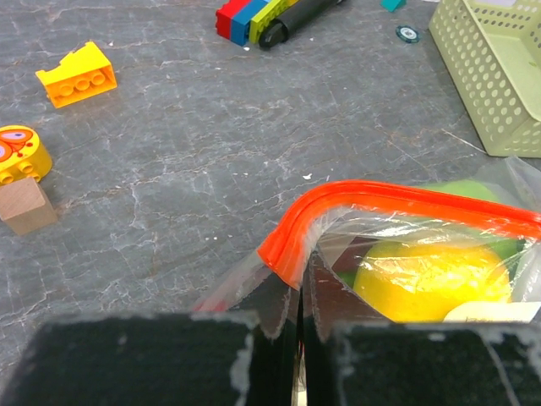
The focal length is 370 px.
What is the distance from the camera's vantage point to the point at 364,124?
441mm

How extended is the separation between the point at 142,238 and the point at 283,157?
16.3 centimetres

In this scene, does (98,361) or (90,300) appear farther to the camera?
(90,300)

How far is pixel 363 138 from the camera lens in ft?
1.412

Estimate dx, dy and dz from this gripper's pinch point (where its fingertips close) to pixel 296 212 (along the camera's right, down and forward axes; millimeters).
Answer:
(-4, -16, -24)

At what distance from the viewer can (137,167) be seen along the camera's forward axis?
0.366m

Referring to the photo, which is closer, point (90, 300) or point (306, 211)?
point (306, 211)

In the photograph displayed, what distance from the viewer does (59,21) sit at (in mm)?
447

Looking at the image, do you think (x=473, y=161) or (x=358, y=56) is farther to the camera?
(x=358, y=56)

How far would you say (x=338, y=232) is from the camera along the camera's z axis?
14.4cm

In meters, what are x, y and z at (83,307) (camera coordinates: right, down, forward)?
(-0.144, 0.081, 0.298)

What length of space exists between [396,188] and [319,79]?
1.218 feet

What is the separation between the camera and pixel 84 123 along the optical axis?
1.256ft

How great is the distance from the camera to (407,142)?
1.435 feet

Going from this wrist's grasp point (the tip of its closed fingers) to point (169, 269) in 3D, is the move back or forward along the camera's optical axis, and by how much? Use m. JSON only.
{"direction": "forward", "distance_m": 0.173}

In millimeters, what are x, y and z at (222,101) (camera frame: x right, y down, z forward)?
(-53, -115, 424)

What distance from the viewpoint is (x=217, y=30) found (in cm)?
47.6

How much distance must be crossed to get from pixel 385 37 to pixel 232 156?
331mm

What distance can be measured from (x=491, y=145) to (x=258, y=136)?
0.972 feet

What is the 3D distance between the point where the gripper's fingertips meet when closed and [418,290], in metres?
0.053

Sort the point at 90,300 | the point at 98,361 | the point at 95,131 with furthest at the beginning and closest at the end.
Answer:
the point at 95,131, the point at 90,300, the point at 98,361

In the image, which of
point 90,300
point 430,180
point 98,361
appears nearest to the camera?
point 98,361

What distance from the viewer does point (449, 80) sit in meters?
0.513

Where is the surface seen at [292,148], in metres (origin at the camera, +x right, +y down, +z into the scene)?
(0.025, -0.061, 0.406)

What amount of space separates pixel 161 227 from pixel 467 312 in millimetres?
264

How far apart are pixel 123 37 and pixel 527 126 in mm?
482

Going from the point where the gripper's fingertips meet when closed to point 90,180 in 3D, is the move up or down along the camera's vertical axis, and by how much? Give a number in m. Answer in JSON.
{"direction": "up", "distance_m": 0.040}
